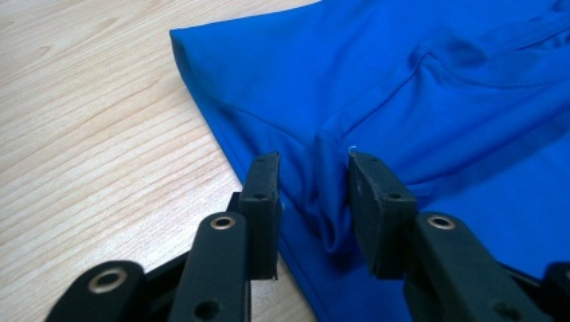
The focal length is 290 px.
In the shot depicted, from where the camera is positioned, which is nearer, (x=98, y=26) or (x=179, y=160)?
(x=179, y=160)

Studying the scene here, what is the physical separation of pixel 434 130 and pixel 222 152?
9.3 centimetres

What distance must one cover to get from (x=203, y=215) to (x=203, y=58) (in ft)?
0.32

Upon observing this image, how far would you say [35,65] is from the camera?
196mm

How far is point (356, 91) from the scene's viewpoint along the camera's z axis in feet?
0.50

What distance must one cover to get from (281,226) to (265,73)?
0.10 metres

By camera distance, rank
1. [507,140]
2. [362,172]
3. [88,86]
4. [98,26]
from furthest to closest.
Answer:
[98,26], [88,86], [507,140], [362,172]

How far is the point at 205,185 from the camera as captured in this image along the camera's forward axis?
0.422ft

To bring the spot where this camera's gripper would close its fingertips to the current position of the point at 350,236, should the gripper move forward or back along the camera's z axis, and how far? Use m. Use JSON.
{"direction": "back", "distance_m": 0.022}

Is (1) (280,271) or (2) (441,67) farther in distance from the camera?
(2) (441,67)

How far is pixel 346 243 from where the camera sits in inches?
3.58

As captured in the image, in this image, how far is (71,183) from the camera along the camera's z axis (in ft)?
0.45

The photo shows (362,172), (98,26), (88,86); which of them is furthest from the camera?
(98,26)

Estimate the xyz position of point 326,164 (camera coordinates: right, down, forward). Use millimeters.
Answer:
(14, 1, 105)

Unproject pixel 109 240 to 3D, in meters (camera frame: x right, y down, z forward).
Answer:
(-0.072, 0.032, 0.119)

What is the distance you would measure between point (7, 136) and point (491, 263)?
0.726 feet

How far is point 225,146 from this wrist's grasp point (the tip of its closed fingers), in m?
0.04

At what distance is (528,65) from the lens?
0.470ft

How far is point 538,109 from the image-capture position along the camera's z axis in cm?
11.7

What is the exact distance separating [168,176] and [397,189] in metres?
0.10

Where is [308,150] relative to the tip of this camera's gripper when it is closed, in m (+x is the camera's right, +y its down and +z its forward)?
(0.000, -0.012, 0.007)

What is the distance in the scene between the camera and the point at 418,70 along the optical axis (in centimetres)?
15.5

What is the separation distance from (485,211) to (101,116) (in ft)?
0.61

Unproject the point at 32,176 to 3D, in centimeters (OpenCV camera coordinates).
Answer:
(-12.4, 0.7, 14.2)

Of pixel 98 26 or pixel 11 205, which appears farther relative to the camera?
pixel 98 26

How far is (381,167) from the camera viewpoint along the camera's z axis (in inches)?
3.47

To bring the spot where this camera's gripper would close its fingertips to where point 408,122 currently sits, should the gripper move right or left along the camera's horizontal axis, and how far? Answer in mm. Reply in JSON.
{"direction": "right", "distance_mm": 45}
